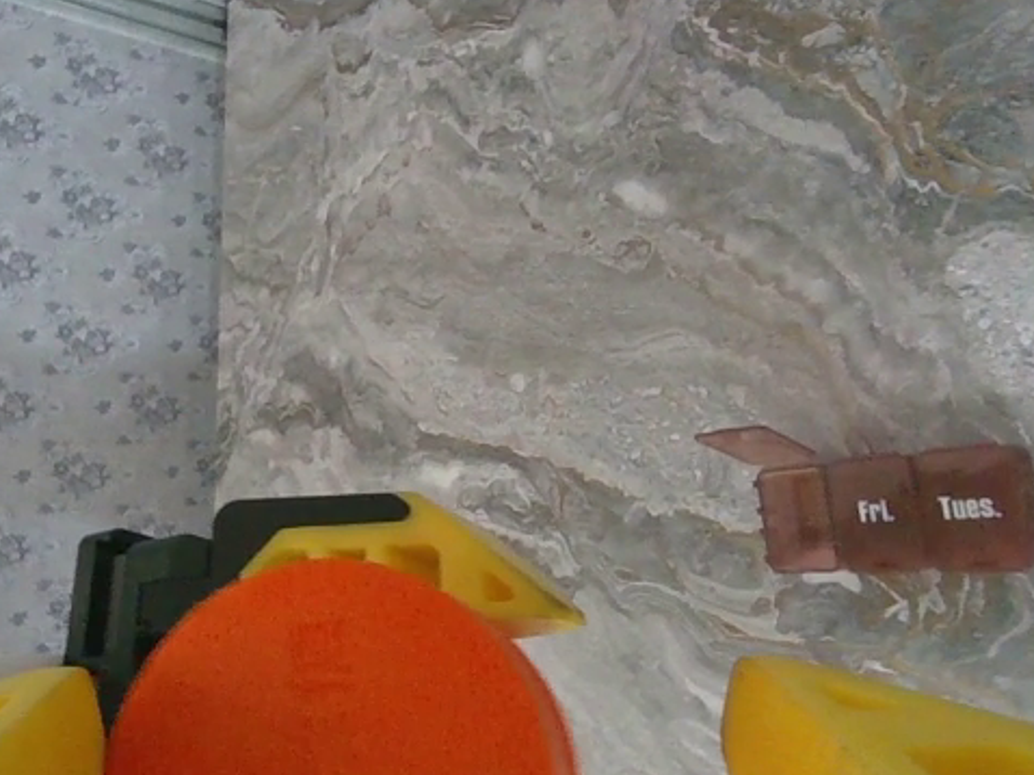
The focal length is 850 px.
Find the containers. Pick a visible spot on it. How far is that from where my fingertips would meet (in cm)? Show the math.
Where the fingertips would meet: pixel (412, 704), depth ≈ 9.3 cm
Containers: pixel (900, 507), depth ≈ 27.7 cm
Ahead = object depth - fingertip depth = 27.7 - 9.3 = 18.4 cm
Right of the fingertips ≈ 16.3 cm
Down from the fingertips ≈ 0.5 cm
Total distance = √(ahead² + right² + down²) = √(18.4² + 16.3² + 0.5²) = 24.6 cm
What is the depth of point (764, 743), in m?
0.084
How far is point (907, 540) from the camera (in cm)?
27.5
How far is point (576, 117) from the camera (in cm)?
42.3
